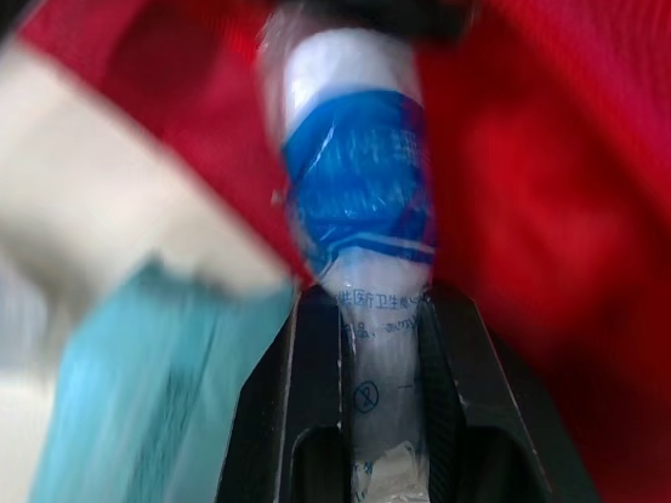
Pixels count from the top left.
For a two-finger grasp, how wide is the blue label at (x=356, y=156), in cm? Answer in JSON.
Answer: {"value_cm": 2.4}
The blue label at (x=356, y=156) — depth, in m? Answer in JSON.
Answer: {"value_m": 0.082}
